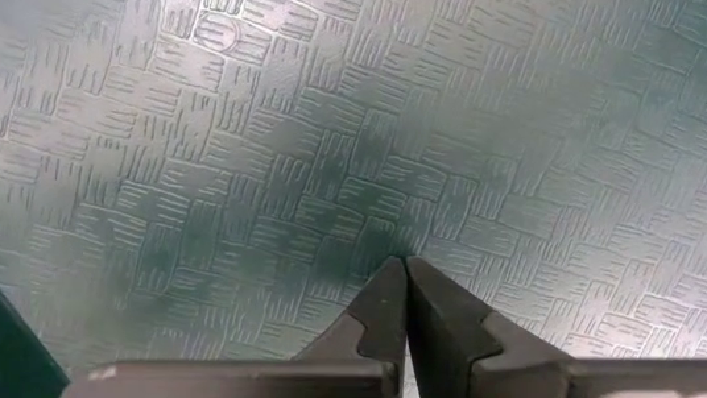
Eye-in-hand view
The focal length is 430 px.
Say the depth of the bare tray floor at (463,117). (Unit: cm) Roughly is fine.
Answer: ~10 centimetres
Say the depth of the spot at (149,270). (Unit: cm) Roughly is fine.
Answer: ~11 centimetres
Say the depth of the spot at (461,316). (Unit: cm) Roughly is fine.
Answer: ~7 centimetres
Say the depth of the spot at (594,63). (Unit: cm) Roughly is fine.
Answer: ~10 centimetres
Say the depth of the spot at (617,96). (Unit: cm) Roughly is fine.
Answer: ~10 centimetres
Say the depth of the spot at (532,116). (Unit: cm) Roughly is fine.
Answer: ~10 centimetres
